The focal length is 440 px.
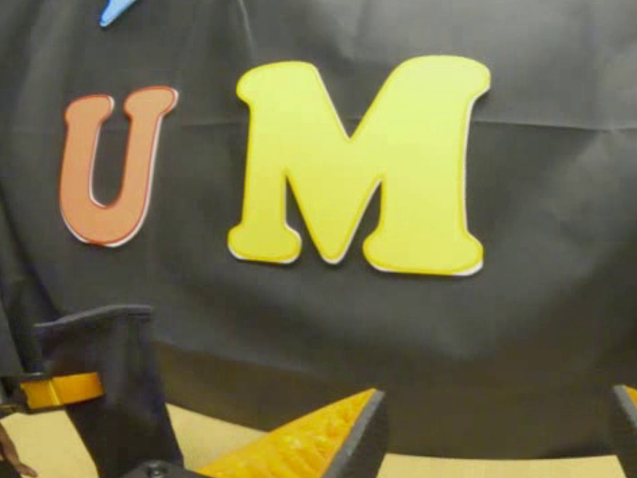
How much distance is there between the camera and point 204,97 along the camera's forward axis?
27.88 inches

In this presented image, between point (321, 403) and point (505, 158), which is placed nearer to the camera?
point (505, 158)

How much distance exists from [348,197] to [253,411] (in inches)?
19.20

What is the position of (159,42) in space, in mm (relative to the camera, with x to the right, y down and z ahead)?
(-361, -414, 758)

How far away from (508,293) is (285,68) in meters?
0.509

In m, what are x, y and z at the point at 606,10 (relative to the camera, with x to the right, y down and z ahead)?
(0.391, -0.400, 0.457)

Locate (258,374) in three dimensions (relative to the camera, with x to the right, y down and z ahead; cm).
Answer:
(-12.1, 26.1, 73.0)

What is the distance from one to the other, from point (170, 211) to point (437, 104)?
49.3 centimetres

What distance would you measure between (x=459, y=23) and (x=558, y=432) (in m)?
0.751

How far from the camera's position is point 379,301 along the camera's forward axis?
614 millimetres

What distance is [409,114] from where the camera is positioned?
568mm

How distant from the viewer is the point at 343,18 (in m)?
0.609

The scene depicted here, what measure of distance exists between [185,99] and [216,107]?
0.267 ft

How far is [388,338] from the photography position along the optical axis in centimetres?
61.7

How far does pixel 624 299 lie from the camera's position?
1.557ft

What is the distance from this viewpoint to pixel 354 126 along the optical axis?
1.974 ft

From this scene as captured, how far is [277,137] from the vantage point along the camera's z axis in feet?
2.125

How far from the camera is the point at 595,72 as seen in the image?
46.5 centimetres

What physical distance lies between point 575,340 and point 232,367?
57.3 centimetres

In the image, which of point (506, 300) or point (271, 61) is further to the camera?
point (271, 61)

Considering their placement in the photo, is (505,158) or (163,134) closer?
(505,158)
